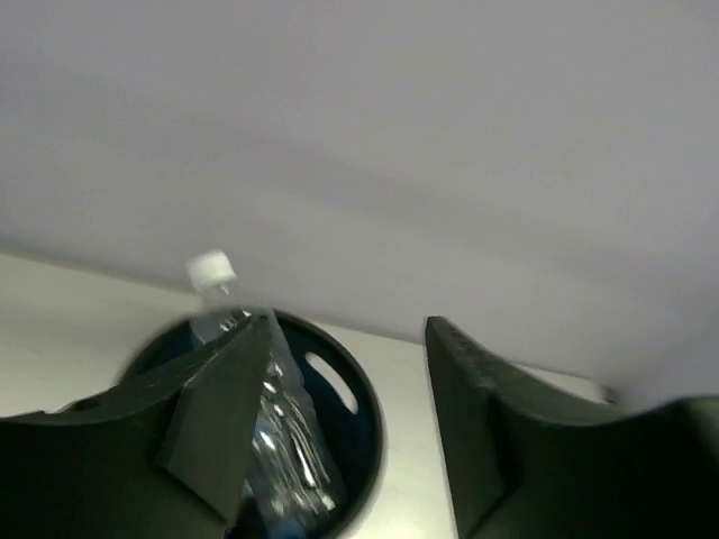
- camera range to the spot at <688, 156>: 54 cm
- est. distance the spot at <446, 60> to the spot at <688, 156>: 33 cm
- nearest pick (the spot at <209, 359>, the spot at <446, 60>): The spot at <209, 359>
